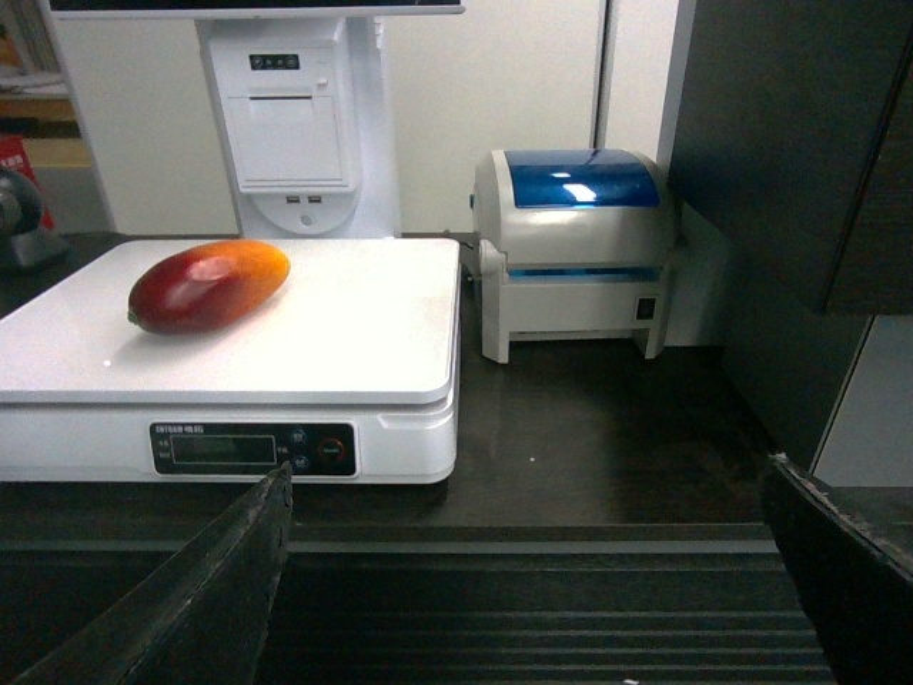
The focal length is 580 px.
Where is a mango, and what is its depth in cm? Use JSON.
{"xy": [207, 283], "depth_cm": 39.1}
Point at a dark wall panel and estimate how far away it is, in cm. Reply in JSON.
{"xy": [799, 214], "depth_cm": 29.6}
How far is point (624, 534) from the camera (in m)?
0.389
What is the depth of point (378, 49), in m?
0.596
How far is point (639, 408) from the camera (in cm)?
48.8
